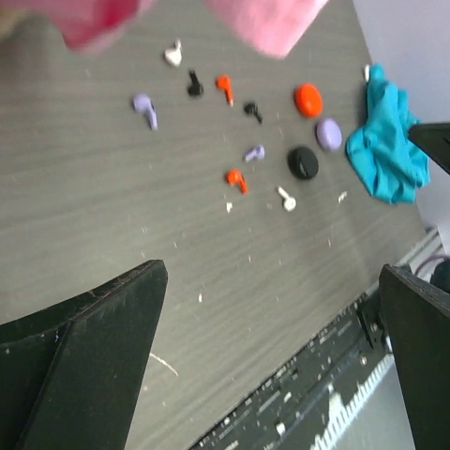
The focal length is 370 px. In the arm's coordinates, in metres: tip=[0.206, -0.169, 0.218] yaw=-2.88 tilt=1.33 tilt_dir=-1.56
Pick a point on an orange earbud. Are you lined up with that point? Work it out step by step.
Orange earbud: pixel (223, 82)
Spot straight below the gripper: (88, 308)
Offset right in the picture ~ 0.099 m
Offset up in the picture ~ 0.270 m
Picture right, in the arm's axes = (cos(yaw), sin(yaw)) = (cos(-2.88), sin(-2.88)) = (-0.966, -0.259)
Picture up, in the arm's axes = (-sin(yaw), cos(yaw)) = (0.259, -0.966)
Move = offset right * picture right + offset up * picture up = 0.099 * (-0.966, -0.259) + 0.270 * (0.259, -0.966) = (-0.026, -0.286) m
Target = tip + move = (0.206, -0.169) + (-0.026, -0.286) = (0.180, -0.455) m
Length of the move = sqrt((-0.026)**2 + (-0.286)**2) = 0.287 m
Lined up (within 0.02 m)? 0.287 >= 0.02, so no
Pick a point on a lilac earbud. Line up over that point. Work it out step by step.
Lilac earbud: pixel (142, 102)
Spot straight below the gripper: (88, 308)
Offset right in the picture ~ 0.009 m
Offset up in the picture ~ 0.190 m
Picture right, in the arm's axes = (cos(yaw), sin(yaw)) = (cos(-2.88), sin(-2.88)) = (-0.966, -0.259)
Picture up, in the arm's axes = (-sin(yaw), cos(yaw)) = (0.259, -0.966)
Move = offset right * picture right + offset up * picture up = 0.009 * (-0.966, -0.259) + 0.190 * (0.259, -0.966) = (0.041, -0.186) m
Target = tip + move = (0.206, -0.169) + (0.041, -0.186) = (0.247, -0.355) m
Length of the move = sqrt(0.041**2 + (-0.186)**2) = 0.190 m
Lined up before the move (within 0.02 m)? 0.190 >= 0.02, so no
